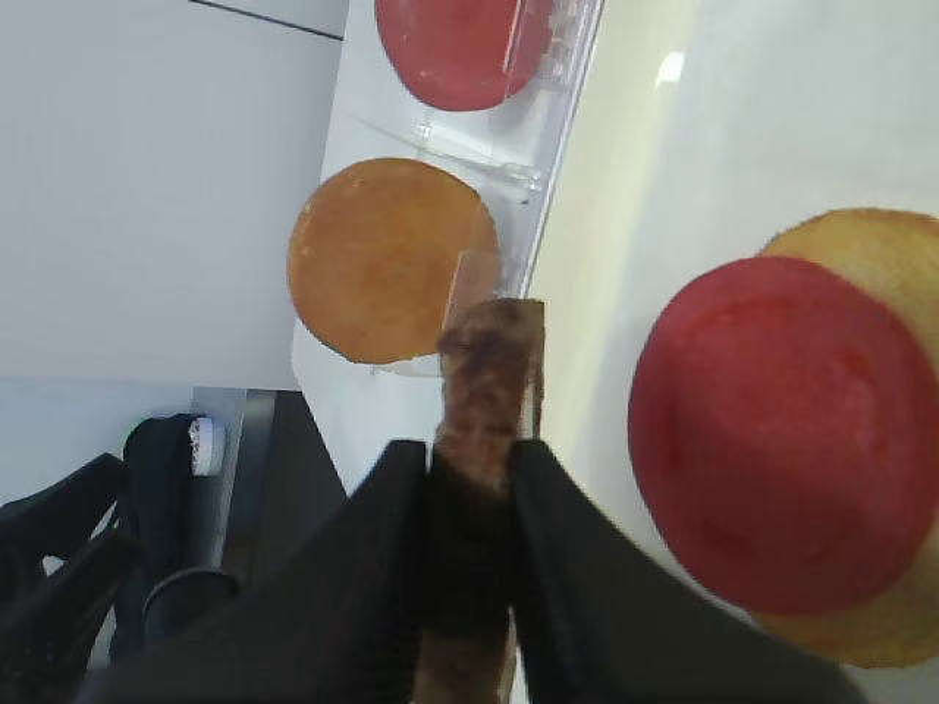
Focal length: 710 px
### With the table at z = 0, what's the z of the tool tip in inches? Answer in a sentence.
I'd estimate 4.1 inches.

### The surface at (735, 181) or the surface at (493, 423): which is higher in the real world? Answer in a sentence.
It's the surface at (493, 423).

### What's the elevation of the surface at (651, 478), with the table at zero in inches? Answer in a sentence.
Its height is 1.1 inches.

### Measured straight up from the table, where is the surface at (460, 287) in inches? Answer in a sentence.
Its height is 1.0 inches.

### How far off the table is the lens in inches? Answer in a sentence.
The camera is at 6.2 inches.

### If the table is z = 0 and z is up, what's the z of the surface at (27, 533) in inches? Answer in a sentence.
Its height is 7.9 inches.

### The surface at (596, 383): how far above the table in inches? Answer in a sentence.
It's 0.0 inches up.

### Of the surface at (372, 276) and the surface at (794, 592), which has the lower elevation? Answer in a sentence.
It's the surface at (794, 592).

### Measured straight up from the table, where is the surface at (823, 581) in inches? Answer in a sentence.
Its height is 1.0 inches.

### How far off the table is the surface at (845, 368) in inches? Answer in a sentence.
It's 0.9 inches up.

